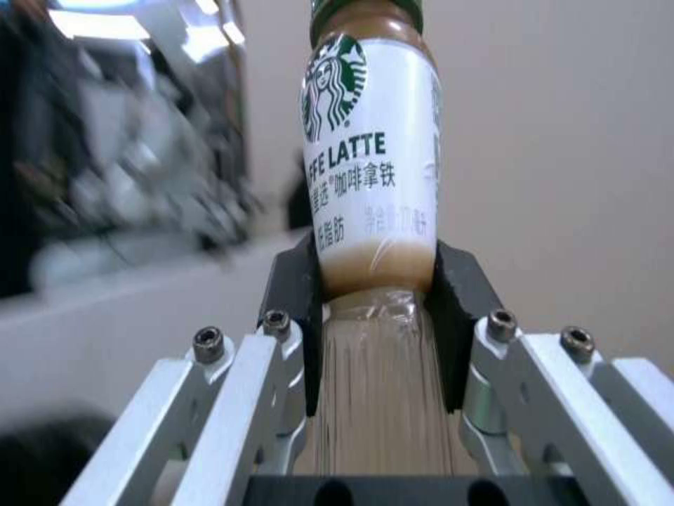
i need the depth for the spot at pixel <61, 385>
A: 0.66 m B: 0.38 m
A
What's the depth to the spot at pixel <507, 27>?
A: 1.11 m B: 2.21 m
A
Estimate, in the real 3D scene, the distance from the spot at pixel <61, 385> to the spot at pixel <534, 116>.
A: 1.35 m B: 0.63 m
A
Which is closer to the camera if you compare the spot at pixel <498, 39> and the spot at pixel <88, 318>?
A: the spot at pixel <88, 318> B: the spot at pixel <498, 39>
A
